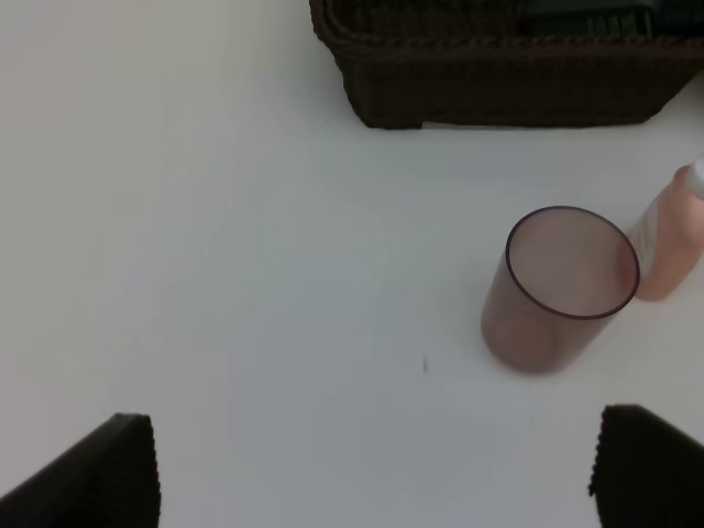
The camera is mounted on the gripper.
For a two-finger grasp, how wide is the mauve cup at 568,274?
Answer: around 67 millimetres
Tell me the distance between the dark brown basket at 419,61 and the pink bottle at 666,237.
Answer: around 195 millimetres
